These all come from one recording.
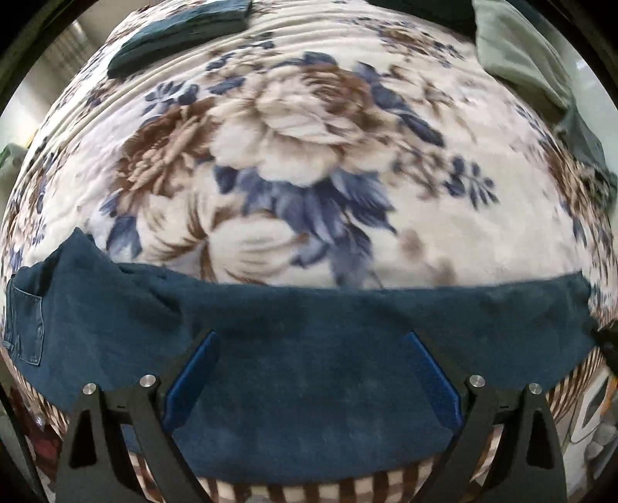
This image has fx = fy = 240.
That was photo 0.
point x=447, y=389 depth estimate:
69 millimeters
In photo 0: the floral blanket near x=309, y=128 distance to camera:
202 millimeters
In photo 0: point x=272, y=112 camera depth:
207 millimeters
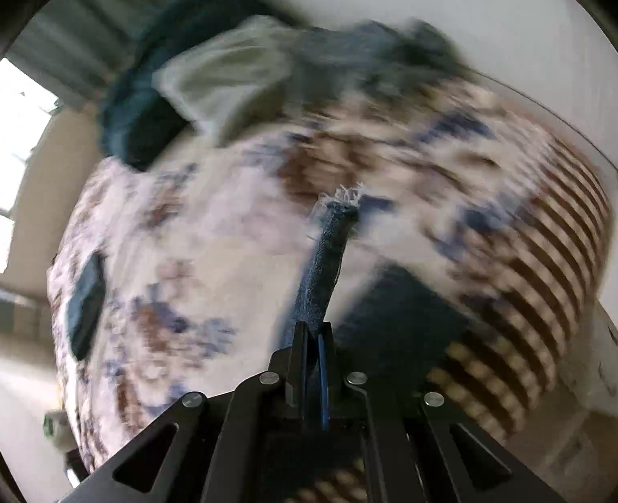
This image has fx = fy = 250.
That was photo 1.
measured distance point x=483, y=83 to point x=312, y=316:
273 millimeters
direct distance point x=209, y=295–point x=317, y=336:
133 millimeters
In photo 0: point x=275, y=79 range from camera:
221 millimeters
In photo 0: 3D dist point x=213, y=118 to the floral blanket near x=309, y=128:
108 millimeters
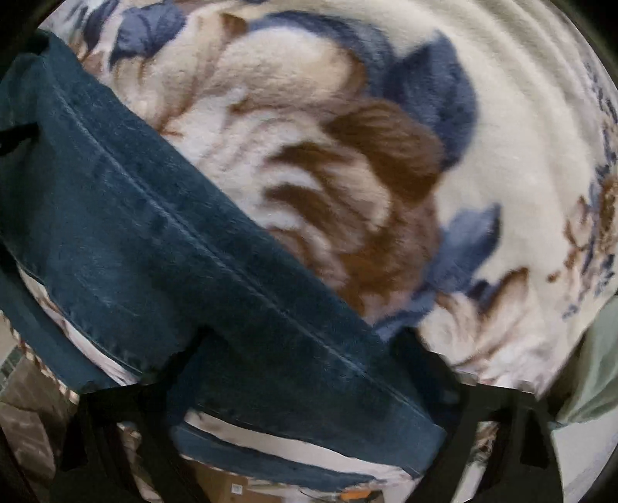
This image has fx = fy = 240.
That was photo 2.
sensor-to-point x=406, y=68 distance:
39 millimeters
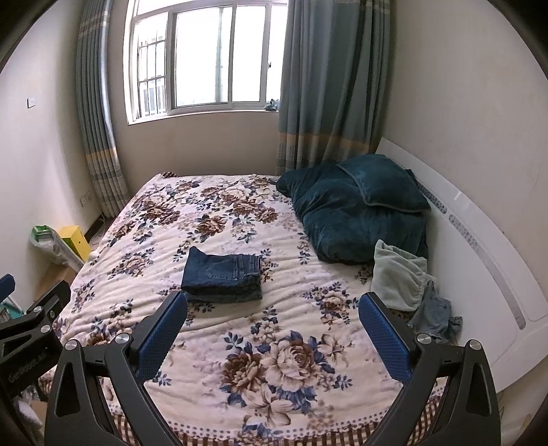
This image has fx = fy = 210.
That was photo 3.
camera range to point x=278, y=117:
1501 millimeters
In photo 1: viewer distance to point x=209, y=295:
204 millimeters
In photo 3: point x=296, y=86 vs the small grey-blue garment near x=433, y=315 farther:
point x=296, y=86
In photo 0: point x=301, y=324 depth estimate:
155 millimeters
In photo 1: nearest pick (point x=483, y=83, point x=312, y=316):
point x=312, y=316
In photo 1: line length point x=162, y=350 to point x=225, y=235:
140 millimeters
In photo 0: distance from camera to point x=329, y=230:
182 millimeters
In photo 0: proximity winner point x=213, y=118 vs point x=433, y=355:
point x=433, y=355
